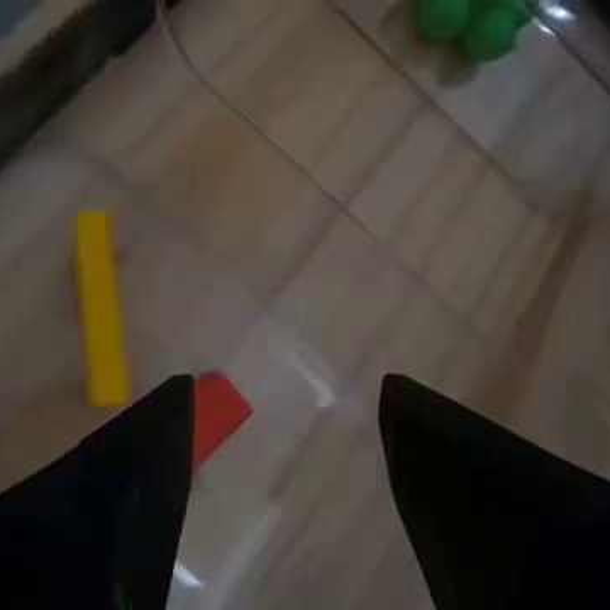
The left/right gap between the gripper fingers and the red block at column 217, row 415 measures 2.1 centimeters to the left.
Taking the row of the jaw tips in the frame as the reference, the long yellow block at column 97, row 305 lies above it.
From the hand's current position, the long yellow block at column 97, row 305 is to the left.
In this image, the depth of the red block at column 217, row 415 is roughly 22.2 centimeters.
